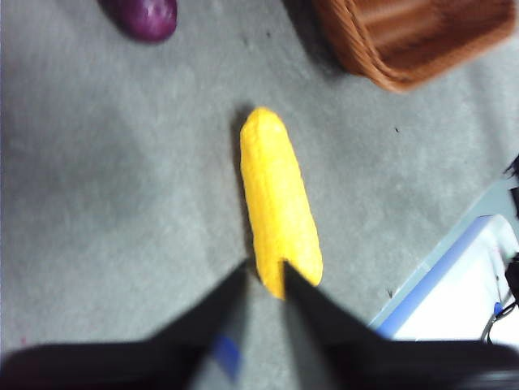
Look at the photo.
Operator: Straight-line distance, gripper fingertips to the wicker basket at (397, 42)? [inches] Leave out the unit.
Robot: 12.4
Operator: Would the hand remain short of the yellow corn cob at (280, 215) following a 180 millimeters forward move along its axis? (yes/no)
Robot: no
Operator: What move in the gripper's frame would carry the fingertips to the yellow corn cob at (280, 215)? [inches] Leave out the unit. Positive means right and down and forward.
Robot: 0.4, 0.9, 4.0
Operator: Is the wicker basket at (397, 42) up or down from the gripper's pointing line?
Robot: up
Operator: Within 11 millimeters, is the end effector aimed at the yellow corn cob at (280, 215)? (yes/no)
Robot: no
